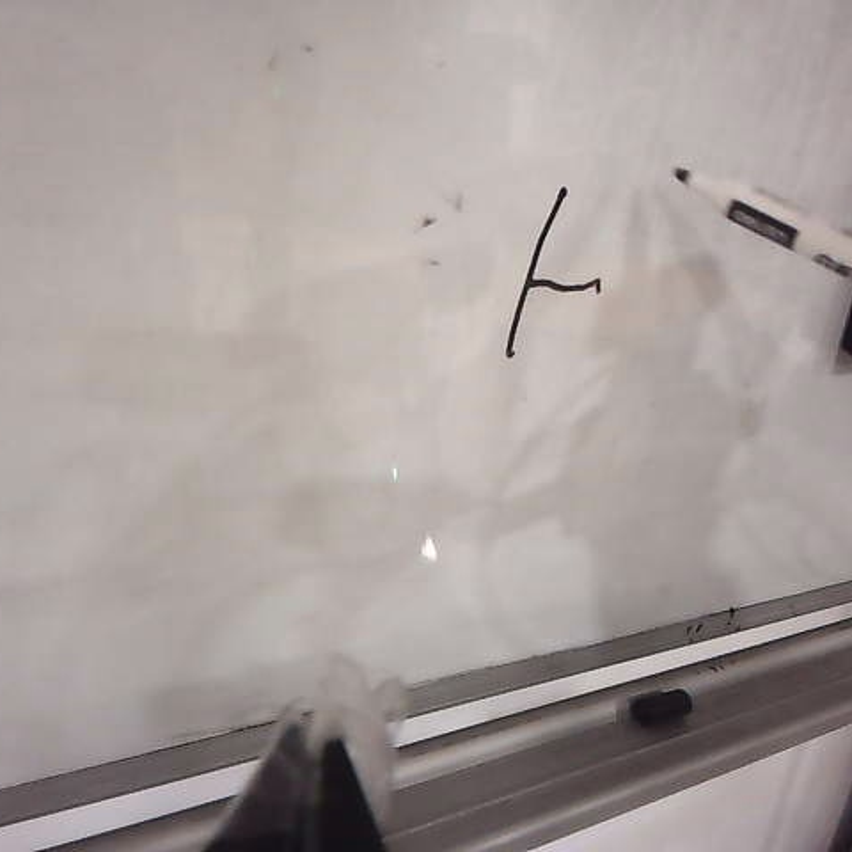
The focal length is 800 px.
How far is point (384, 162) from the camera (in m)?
0.293
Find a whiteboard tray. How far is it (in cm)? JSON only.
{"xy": [797, 682], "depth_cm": 51.5}
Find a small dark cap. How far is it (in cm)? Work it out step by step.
Position in the image: (659, 705)
Endpoints: (628, 711), (692, 704)
Size in pixels = √((692 - 628)² + (711 - 704)²) = 64 px
Real size ≈ 3.8 cm
Depth = focal length × real size / size in pixels = 800 × 3.8 / 64 = 47.5 cm
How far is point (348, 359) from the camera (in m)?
0.317
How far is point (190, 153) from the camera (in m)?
0.261
